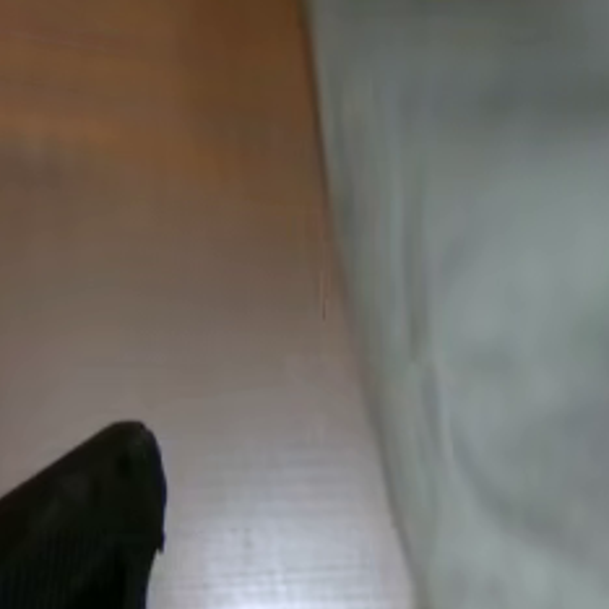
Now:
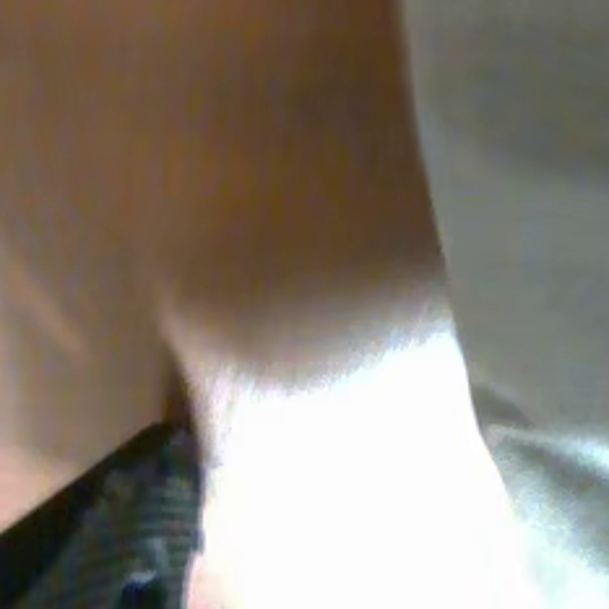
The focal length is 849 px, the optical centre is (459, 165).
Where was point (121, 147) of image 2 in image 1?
[163, 137]
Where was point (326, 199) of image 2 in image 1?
[237, 163]
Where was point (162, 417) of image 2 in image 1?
on the gripper
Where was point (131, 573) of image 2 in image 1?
on the gripper
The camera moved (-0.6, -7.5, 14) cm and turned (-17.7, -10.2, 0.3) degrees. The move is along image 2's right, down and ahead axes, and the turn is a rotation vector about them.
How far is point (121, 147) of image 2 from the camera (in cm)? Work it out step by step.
In image 1: (163, 137)
Lens distortion: small
Without the rotation = (163, 137) rotated by (17.7, 10.2, -0.3) degrees = (312, -129)
Disparity in y = -129 - 147 = -276 px
Pixels from centre = -129 - 165 = -294 px
Depth = (focal length * move down - pixels from centre * move ahead) / disparity = (849 * (-7.5) - (-294) * 14) / (-276) = (-6367.5 - (-4116)) / (-276) = -2251.5 / (-276) = 8.2 cm
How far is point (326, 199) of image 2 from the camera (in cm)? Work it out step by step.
In image 1: (237, 163)
Lens distortion: small
Without the rotation = (237, 163) rotated by (17.7, 10.2, -0.3) degrees = (386, -104)
Disparity in y = -104 - 199 = -303 px
Pixels from centre = -104 - 165 = -269 px
Depth = (focal length * move down - pixels from centre * move ahead) / disparity = (849 * (-7.5) - (-269) * 14) / (-303) = (-6367.5 - (-3766)) / (-303) = -2601.5 / (-303) = 8.6 cm
